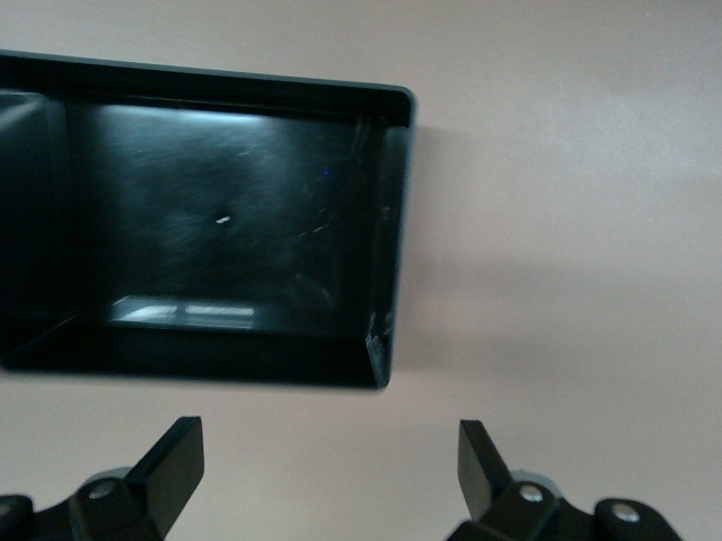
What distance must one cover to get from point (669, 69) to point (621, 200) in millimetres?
125

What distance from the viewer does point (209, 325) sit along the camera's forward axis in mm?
440

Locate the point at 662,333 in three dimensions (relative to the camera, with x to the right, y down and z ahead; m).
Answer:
(0.324, 0.066, 0.469)

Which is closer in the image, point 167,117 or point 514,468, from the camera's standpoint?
point 167,117

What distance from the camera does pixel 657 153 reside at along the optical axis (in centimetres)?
42.4

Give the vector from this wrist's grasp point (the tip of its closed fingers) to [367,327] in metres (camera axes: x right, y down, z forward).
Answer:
(0.014, -0.003, 0.287)

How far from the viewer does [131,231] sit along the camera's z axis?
414 mm

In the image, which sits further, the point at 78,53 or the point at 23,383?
the point at 23,383

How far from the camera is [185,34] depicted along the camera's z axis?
1.237 feet

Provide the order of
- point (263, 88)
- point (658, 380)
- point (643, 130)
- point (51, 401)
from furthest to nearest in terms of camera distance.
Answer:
point (658, 380), point (51, 401), point (643, 130), point (263, 88)

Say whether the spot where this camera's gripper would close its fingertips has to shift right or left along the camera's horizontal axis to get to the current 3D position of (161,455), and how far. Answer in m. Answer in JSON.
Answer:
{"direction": "left", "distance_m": 0.046}

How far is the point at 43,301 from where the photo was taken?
1.299 ft

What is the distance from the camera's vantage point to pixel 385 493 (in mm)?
496

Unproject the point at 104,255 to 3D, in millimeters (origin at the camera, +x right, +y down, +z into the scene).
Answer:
(-251, -16, 418)

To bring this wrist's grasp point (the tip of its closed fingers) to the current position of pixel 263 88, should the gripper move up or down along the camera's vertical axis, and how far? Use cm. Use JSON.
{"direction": "up", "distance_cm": 20.1}

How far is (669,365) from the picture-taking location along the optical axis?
47.9cm

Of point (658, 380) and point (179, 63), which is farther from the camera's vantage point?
point (658, 380)

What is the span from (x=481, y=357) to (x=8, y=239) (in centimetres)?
44.9

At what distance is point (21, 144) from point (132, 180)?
8.5 cm

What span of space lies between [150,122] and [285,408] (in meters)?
0.311

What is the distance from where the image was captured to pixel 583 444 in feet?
1.626

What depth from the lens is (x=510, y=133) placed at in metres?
0.412

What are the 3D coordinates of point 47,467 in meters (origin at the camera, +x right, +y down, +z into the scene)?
(-0.340, 0.210, 0.465)

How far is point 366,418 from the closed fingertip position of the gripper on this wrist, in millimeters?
325

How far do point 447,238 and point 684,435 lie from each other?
37.1cm

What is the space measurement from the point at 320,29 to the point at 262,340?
0.294 m

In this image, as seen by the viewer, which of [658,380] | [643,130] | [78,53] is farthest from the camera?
[658,380]
